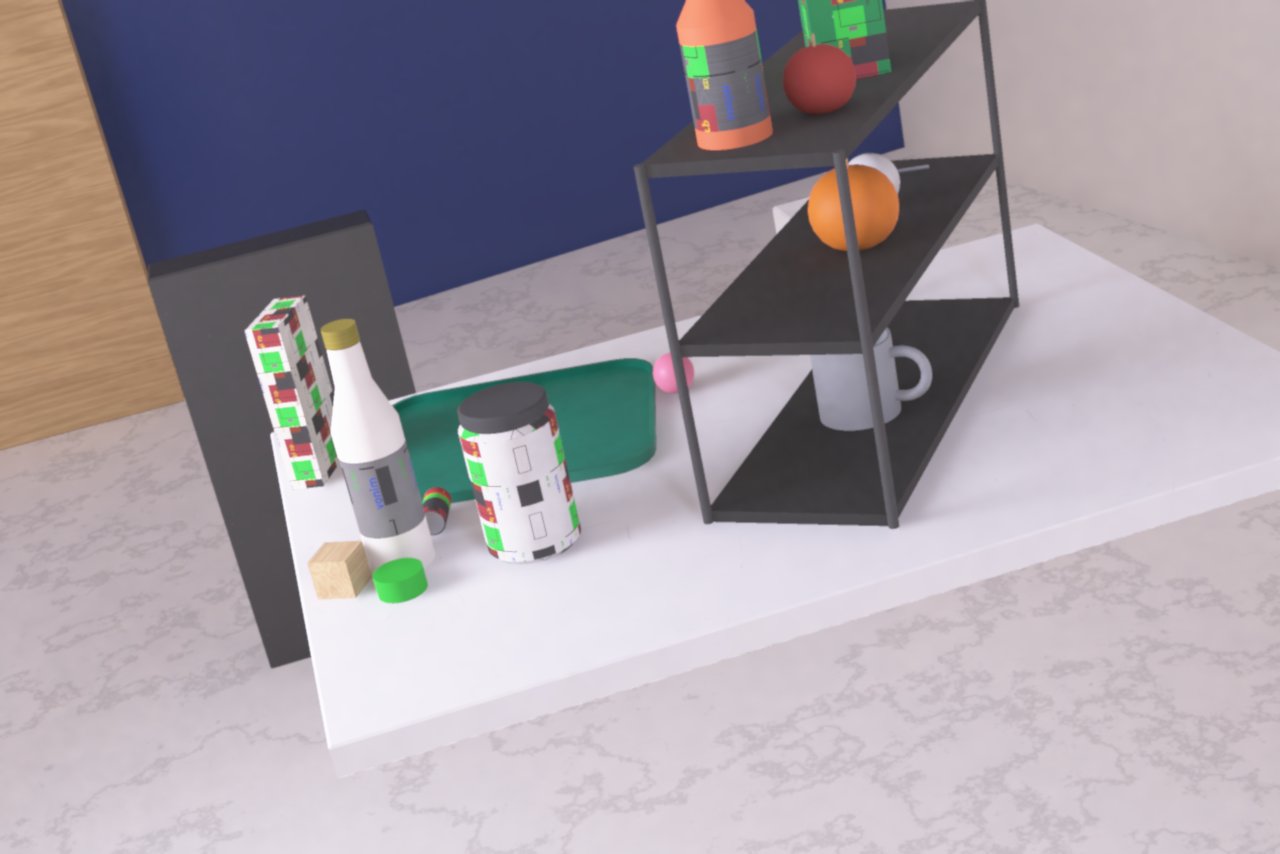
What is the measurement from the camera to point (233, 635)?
349.0cm

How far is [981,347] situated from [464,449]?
0.557 metres

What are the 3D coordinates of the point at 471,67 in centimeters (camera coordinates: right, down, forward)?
(-48.0, -102.5, 505.2)

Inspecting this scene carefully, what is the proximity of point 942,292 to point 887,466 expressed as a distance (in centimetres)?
54.5

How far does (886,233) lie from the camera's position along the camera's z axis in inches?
62.94

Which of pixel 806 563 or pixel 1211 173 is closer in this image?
pixel 806 563

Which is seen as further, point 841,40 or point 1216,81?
point 1216,81

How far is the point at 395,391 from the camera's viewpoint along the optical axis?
10.515 feet

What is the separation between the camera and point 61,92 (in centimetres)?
442.8

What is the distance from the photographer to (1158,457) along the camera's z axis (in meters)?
1.509

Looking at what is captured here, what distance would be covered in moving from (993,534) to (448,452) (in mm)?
605

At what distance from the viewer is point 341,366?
1509 mm

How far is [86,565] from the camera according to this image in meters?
3.927

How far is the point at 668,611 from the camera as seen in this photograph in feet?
4.684

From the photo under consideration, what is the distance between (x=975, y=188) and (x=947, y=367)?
0.177m

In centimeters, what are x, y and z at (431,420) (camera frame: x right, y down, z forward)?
(-22.2, -0.7, 188.9)

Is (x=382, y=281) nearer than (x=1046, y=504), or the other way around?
(x=1046, y=504)
